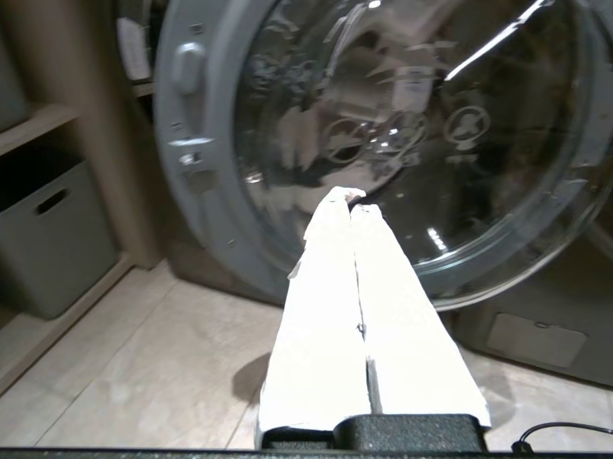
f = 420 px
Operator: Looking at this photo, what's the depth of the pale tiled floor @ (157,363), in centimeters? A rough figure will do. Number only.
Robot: 93
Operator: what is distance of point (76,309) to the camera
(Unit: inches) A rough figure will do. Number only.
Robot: 40
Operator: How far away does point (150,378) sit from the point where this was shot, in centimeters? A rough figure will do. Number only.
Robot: 90
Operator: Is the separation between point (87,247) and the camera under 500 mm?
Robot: nope
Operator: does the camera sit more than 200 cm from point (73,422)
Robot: nope
